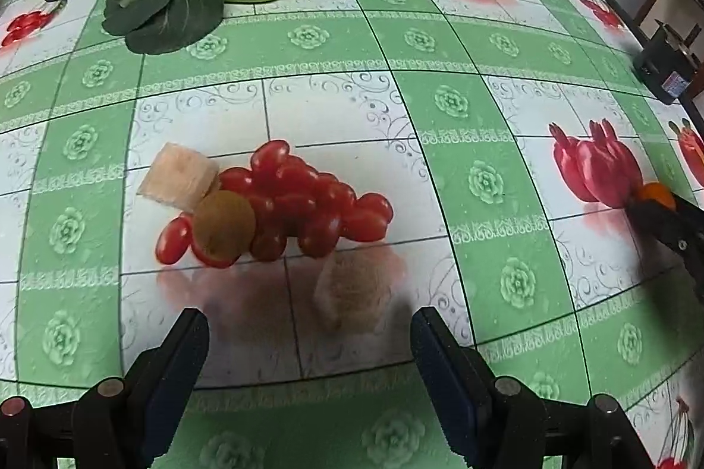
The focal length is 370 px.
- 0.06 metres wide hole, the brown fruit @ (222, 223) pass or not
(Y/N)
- Y.
